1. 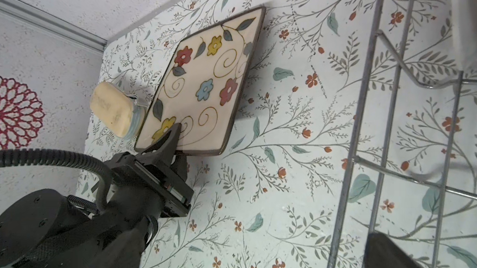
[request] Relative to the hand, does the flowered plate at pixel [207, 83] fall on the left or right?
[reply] Left for the flowered plate at pixel [207, 83].
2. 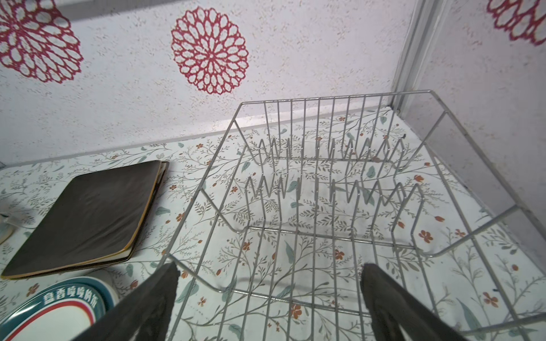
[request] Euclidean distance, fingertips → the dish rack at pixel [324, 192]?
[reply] That's about 11 inches.
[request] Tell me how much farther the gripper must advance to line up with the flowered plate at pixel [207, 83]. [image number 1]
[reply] Looks like 12 inches.
